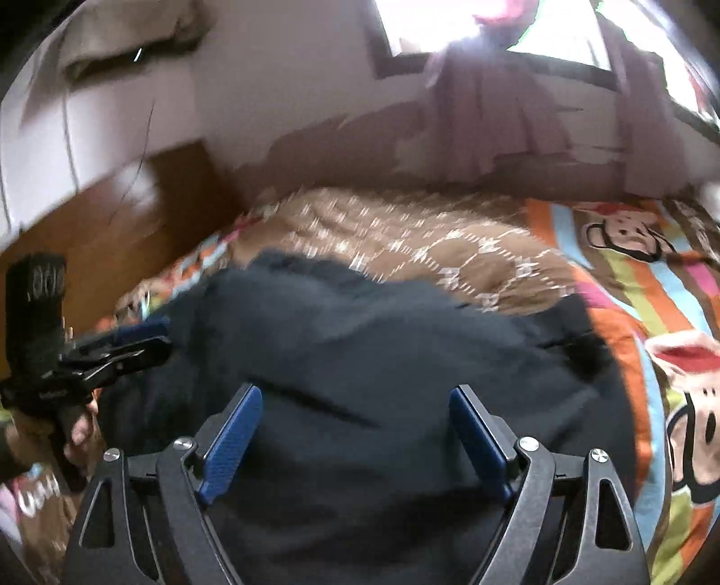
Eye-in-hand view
Operator: Need to know the nearer one: the point at [360, 231] or the point at [258, 174].
Robot: The point at [360, 231].
Operator: How far is the point at [498, 114] from where the picture was taken? Roughly is fine.
Robot: 58 cm.
Operator: Between the point at [547, 279] and the point at [291, 150], which is further from where the shot was taken?
Robot: The point at [291, 150].
Operator: Which one's further back, the point at [527, 150] or the point at [532, 258]?
Robot: The point at [527, 150].
Operator: Calculate the distance from the point at [258, 174] to the point at [527, 150]. Roughly is fine.
Robot: 110 cm.
